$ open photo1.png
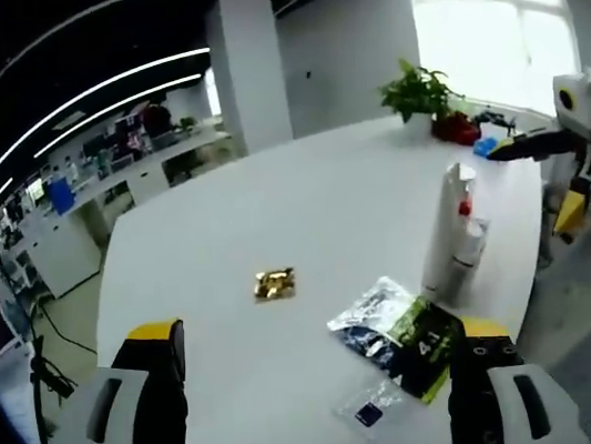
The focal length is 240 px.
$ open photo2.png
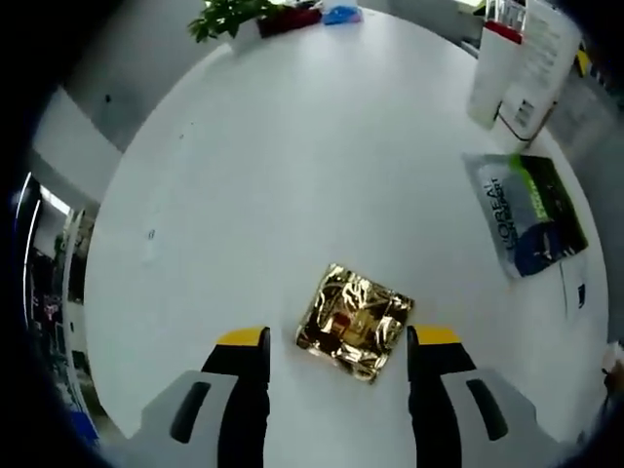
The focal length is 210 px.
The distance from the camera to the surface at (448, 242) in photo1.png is 8.3 inches.
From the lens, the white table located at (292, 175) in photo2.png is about 7.0 inches away.
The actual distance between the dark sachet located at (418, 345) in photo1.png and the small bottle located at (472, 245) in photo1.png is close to 5.1 inches.
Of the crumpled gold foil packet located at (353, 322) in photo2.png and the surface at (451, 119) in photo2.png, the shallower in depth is the crumpled gold foil packet located at (353, 322) in photo2.png.
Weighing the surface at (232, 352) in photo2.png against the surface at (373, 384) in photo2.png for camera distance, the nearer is the surface at (232, 352) in photo2.png.
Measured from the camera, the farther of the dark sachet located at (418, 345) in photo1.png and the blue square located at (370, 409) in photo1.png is the dark sachet.
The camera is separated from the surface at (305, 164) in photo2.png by 7.1 inches.
